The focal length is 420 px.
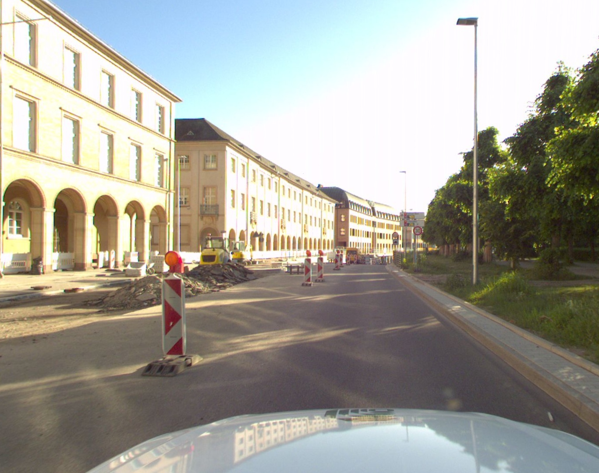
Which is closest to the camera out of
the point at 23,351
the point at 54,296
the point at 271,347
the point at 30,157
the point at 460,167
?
the point at 271,347

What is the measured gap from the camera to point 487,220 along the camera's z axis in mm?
26313

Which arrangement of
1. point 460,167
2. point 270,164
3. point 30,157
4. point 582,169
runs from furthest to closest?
1. point 270,164
2. point 460,167
3. point 30,157
4. point 582,169

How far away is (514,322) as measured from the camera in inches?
282

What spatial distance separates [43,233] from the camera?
77.9 ft

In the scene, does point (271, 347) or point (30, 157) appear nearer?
point (271, 347)

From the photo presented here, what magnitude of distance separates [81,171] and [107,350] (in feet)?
72.9

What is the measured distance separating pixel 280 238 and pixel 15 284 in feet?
167

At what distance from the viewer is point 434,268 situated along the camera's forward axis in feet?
94.0

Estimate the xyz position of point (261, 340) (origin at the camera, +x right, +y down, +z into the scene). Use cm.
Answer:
(-60, 176, 734)

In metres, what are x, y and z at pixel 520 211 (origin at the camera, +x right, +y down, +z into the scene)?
(12.05, -1.34, 21.66)

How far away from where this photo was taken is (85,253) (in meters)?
26.8

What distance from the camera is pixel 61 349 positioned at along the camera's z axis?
23.6 ft

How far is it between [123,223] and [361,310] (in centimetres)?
2383

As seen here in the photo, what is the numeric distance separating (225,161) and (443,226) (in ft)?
83.5

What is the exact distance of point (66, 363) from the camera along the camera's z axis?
20.4ft

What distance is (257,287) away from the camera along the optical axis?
17527 millimetres

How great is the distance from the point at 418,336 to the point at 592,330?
2692 millimetres

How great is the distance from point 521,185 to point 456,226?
22151mm

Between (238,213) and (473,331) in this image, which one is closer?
(473,331)

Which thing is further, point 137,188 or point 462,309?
point 137,188

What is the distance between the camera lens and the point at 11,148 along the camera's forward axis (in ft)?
71.1

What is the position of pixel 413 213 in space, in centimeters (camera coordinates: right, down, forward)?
(847, -164, 3021)
